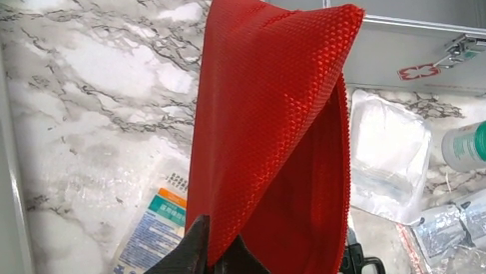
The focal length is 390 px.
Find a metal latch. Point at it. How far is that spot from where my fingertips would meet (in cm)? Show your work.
Where the fingertips would meet: at (217, 224), depth: about 14.9 cm
Metal latch: at (465, 47), depth: about 28.6 cm
Ahead = object depth - fingertip depth = 28.6 - 14.9 = 13.7 cm
Right of the fingertips: about 17.7 cm
Down from the fingertips: about -11.3 cm
Distance = sqrt(ahead^2 + right^2 + down^2) = sqrt(13.7^2 + 17.7^2 + (-11.3)^2) = 25.1 cm
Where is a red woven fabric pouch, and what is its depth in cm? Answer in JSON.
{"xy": [269, 170], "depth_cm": 10.4}
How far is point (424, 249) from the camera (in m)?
0.371
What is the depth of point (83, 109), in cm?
32.4
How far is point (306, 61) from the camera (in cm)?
9.7
